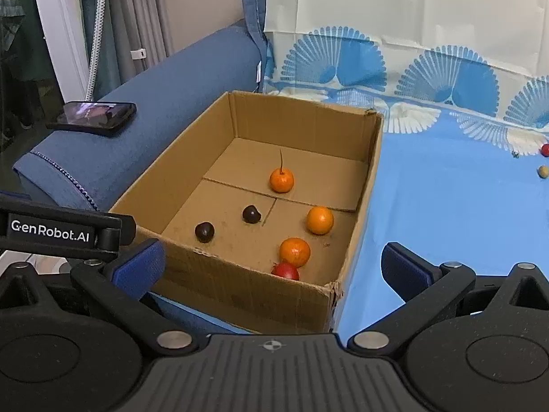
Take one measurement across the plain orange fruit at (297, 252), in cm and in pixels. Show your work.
Physical size ≈ 3.8 cm
Opposite edges: (281, 244), (309, 258)
Apparent size = sqrt((309 - 281)^2 + (258 - 244)^2) = 31 px
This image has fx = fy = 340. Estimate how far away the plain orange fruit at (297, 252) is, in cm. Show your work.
Distance = focal length * physical size / apparent size = 340 * 3.8 / 31 = 41.7 cm
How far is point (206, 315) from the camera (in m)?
0.395
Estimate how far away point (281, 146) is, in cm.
63.0
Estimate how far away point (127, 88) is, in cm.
57.7
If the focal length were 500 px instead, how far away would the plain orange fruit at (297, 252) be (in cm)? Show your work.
Distance = focal length * physical size / apparent size = 500 * 3.8 / 31 = 61.3 cm
